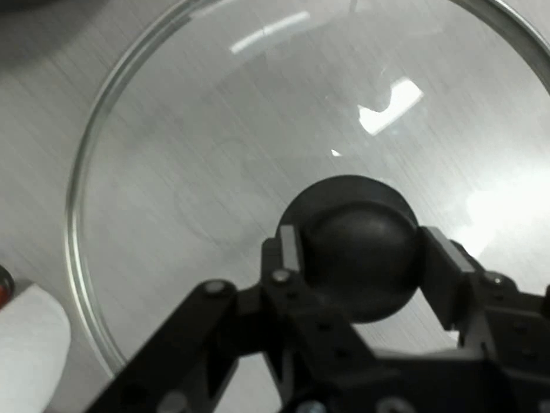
> Ranking the point at (x=189, y=255) and the point at (x=469, y=327) by distance from the camera, which comes out farther?
point at (x=189, y=255)
> What distance separates the point at (x=193, y=259) from the camera? (Unit: inches)
13.9
> If I'm looking through this camera, how far away is the point at (x=27, y=78)? (Unit: inches)
12.3
> Estimate, in the real 3D scene, the distance from the point at (x=390, y=125) to the point at (x=27, y=78). (Unit: inches)
10.6
